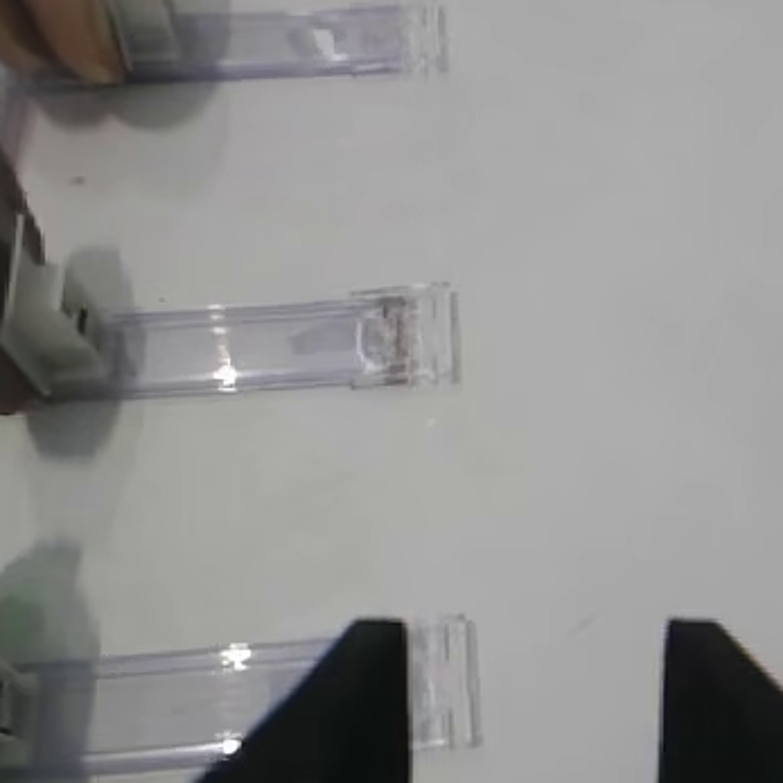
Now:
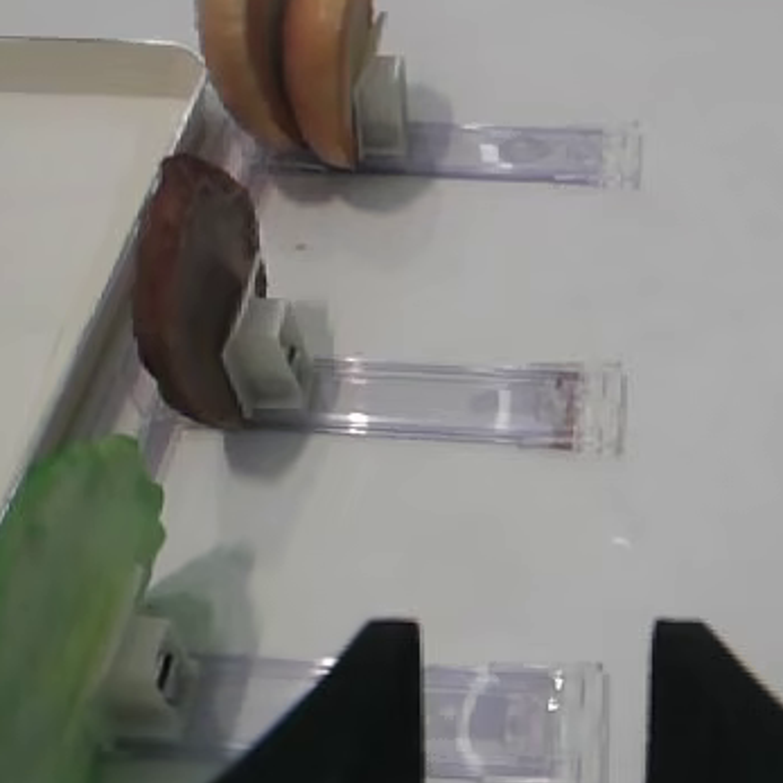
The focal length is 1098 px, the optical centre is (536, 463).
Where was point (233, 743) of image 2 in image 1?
[90, 755]
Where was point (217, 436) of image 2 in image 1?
[18, 417]
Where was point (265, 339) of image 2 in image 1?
[46, 311]
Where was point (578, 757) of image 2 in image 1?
[448, 711]
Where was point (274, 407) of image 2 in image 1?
[75, 378]
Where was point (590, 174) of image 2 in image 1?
[391, 61]
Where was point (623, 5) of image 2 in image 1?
out of view
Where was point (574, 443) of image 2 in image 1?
[408, 376]
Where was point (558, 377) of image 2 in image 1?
[383, 305]
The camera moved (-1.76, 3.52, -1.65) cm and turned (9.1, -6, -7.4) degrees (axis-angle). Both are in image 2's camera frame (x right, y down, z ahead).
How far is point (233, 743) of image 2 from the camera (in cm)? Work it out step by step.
Match in image 1: (90, 755)
Lens distortion: small
With the camera's turn undone = (90, 755) rotated by (-9.1, 6, 7.4) degrees = (155, 881)
Parallax in y = 881 - 743 = 138 px
Pixels from centre = 881 - 463 = 418 px
Depth = (focal length * move down - pixels from centre * move ahead) / parallax = (1098 * 3.52 - 418 * (-1.65)) / 138 = (3864.96 - (-689.7)) / 138 = 4554.66 / 138 = 33.0 cm
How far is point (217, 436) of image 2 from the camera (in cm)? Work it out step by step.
Match in image 1: (18, 417)
Lens distortion: small
With the camera's turn undone = (18, 417) rotated by (-9.1, 6, 7.4) degrees = (150, 533)
Parallax in y = 533 - 436 = 97 px
Pixels from centre = 533 - 463 = 70 px
Depth = (focal length * move down - pixels from centre * move ahead) / parallax = (1098 * 3.52 - 70 * (-1.65)) / 97 = (3864.96 - (-115.5)) / 97 = 3980.46 / 97 = 41.0 cm
